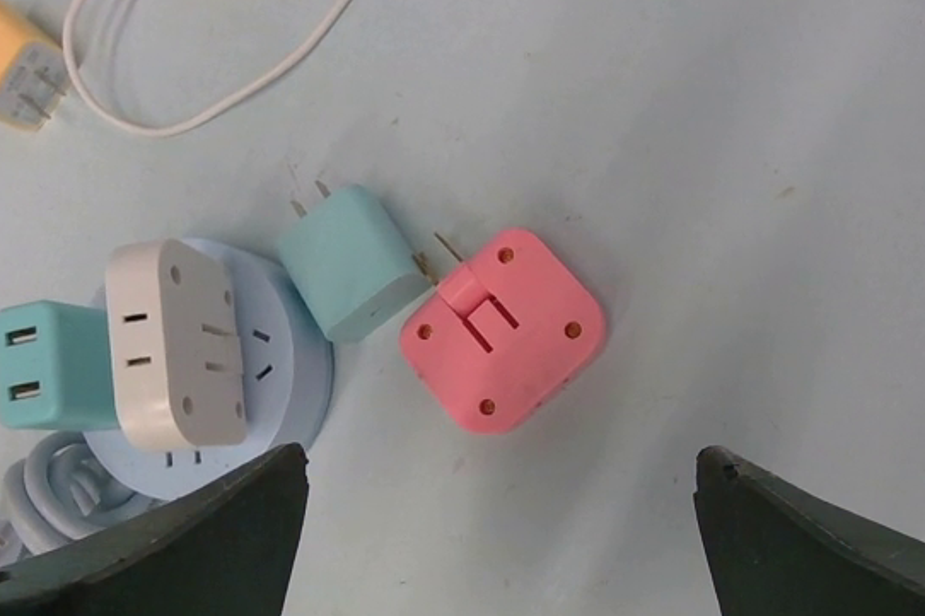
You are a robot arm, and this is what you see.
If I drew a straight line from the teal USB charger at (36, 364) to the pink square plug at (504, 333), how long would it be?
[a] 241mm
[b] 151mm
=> b
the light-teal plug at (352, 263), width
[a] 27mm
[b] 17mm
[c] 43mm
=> c
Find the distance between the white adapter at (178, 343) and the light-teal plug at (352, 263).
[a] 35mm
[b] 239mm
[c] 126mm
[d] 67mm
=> d
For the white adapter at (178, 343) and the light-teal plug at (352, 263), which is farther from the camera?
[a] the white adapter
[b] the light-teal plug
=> b
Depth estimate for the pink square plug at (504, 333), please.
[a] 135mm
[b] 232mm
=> b
